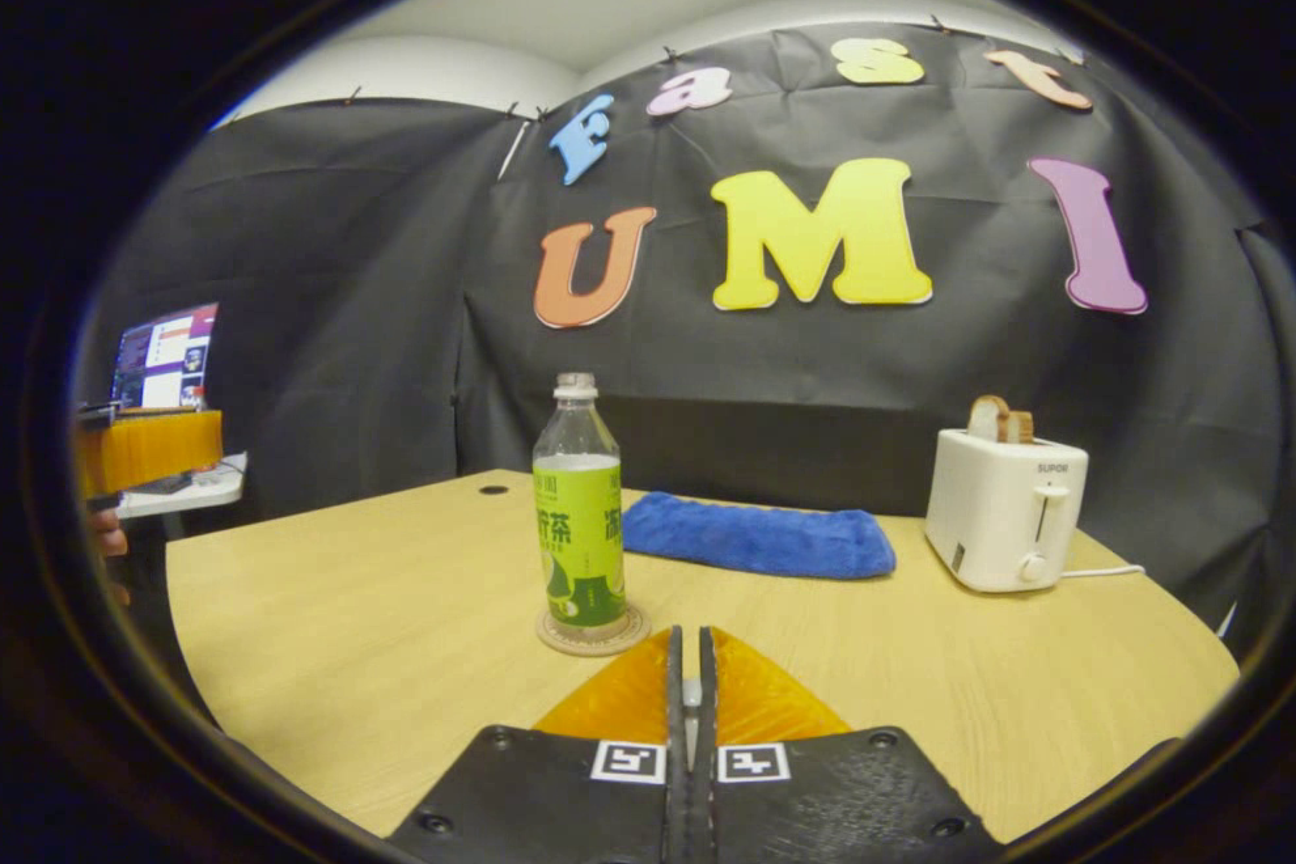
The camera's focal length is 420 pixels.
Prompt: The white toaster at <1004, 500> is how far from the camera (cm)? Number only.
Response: 30.7

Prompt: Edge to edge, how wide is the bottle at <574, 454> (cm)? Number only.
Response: 5.4

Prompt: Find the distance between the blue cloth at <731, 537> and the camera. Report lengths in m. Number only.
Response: 0.478

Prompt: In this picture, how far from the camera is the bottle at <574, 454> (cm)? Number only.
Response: 25.0

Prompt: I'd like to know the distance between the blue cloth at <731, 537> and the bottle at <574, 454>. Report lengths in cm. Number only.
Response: 28.0

